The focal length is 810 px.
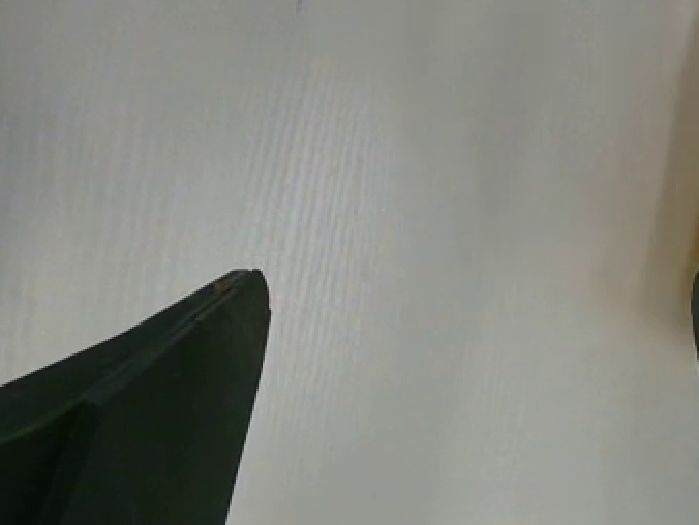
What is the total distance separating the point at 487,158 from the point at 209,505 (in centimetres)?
26.6

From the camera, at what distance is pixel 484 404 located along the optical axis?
397 millimetres

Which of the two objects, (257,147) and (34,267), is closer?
(34,267)

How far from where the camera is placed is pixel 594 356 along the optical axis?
0.423 metres

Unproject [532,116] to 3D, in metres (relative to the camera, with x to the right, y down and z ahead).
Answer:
(0.086, -0.069, 0.371)

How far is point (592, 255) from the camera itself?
406mm

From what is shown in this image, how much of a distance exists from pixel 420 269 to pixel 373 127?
0.069 m

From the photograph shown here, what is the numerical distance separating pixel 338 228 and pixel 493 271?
0.085 metres

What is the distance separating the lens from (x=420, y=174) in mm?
353

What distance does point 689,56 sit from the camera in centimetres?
40.6

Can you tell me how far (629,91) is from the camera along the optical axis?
1.289 ft

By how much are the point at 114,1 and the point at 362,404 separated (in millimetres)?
194

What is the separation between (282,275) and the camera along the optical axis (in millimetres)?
336

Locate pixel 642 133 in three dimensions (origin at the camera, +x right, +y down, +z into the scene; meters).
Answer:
(0.153, -0.067, 0.403)

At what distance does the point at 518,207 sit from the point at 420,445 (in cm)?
12.0

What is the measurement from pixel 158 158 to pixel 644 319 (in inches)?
10.78

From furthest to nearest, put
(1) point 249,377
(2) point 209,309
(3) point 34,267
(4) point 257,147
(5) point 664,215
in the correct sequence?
(5) point 664,215 > (4) point 257,147 > (3) point 34,267 > (1) point 249,377 > (2) point 209,309

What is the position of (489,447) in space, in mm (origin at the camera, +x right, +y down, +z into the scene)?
(70, 91, 405)

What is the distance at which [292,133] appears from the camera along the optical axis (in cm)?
32.4

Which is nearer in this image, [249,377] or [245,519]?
[249,377]

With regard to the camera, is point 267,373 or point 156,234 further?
point 267,373

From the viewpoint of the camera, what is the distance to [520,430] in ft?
1.349

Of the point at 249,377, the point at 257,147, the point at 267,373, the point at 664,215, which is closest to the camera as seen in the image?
the point at 249,377
